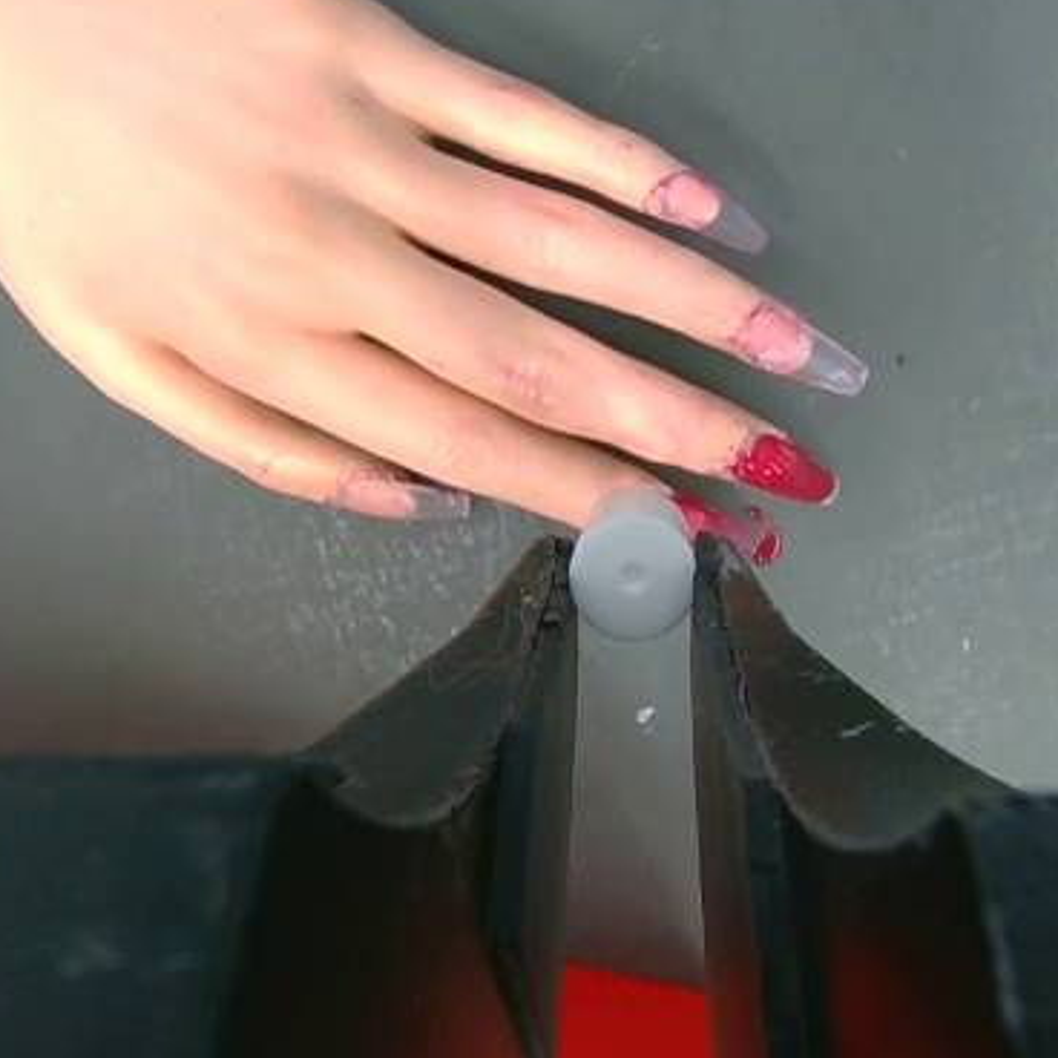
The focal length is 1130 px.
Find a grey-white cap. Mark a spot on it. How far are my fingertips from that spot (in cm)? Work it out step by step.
Where the fingertips would meet: pixel (634, 566), depth ≈ 14.9 cm
Grey-white cap: pixel (633, 556), depth ≈ 12.5 cm
Forward = object depth - fingertip depth = 12.5 - 14.9 = -2.4 cm
Right of the fingertips ≈ 0.0 cm
Down from the fingertips ≈ -0.4 cm
Straight-line distance = √(forward² + right² + down²) = √((-2.4)² + 0.0² + (-0.4)²) = 2.4 cm
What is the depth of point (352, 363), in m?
0.189
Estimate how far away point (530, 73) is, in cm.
20.7
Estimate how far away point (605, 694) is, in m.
0.093
